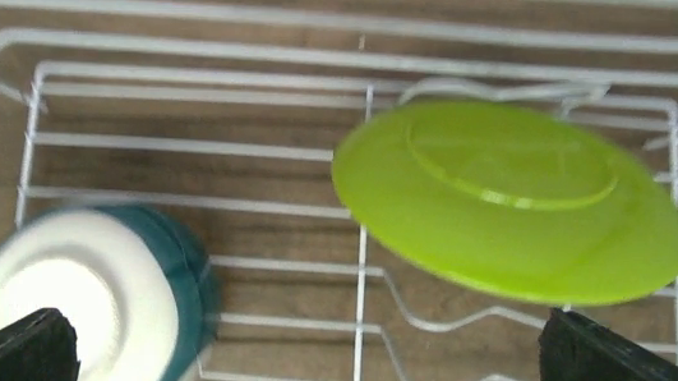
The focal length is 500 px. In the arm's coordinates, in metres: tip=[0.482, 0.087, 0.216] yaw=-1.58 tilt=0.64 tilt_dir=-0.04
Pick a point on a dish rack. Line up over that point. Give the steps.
Dish rack: at (142, 87)
Spot straight below the gripper: (299, 288)
Error right in the picture ≈ -0.096 m
Error up in the picture ≈ 0.119 m
Picture right, in the arm's axes = (cos(yaw), sin(yaw)) = (cos(-1.58), sin(-1.58)) = (-0.009, -1.000)
Picture up, in the arm's axes = (-sin(yaw), cos(yaw)) = (1.000, -0.009)
Move = error right * picture right + error up * picture up = -0.096 * (-0.009, -1.000) + 0.119 * (1.000, -0.009) = (0.120, 0.095) m
New position = tip + move = (0.482, 0.087) + (0.120, 0.095) = (0.602, 0.182) m
Distance to move = sqrt(0.120^2 + 0.095^2) = 0.153 m
Lined up before moving (within 0.02 m)? 0.153 >= 0.02, so no
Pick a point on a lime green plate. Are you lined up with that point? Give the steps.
Lime green plate: at (502, 198)
Spot straight below the gripper: (299, 288)
Error right in the picture ≈ 0.074 m
Error up in the picture ≈ 0.038 m
Picture right, in the arm's axes = (cos(yaw), sin(yaw)) = (cos(-1.58), sin(-1.58)) = (-0.009, -1.000)
Picture up, in the arm's axes = (-sin(yaw), cos(yaw)) = (1.000, -0.009)
Move = error right * picture right + error up * picture up = 0.074 * (-0.009, -1.000) + 0.038 * (1.000, -0.009) = (0.037, -0.074) m
New position = tip + move = (0.482, 0.087) + (0.037, -0.074) = (0.519, 0.013) m
Distance to move = sqrt(0.037^2 + (-0.074)^2) = 0.083 m
Lined up (within 0.02 m)? 0.083 >= 0.02, so no
